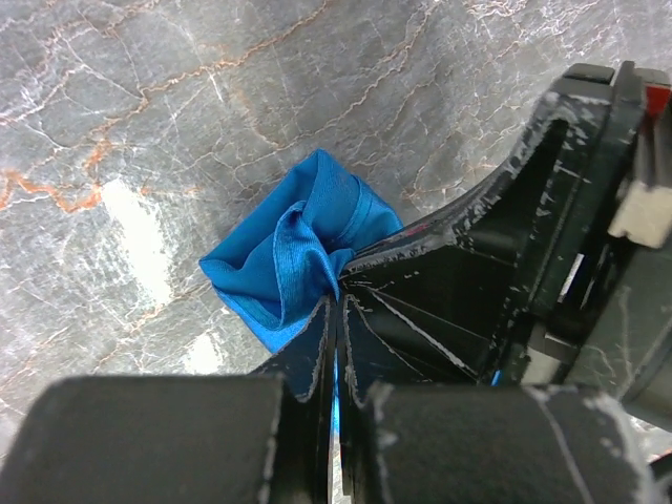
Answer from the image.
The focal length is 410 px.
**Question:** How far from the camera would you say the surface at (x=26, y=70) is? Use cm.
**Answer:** about 13.5 cm

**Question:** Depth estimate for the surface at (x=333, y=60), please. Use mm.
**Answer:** about 160 mm

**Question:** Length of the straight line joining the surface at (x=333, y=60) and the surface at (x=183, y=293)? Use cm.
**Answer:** about 11.1 cm

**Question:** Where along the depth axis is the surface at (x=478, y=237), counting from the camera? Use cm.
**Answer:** about 9.9 cm

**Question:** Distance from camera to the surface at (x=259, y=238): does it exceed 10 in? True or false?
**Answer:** false

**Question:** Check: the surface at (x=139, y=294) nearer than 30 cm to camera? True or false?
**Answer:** true

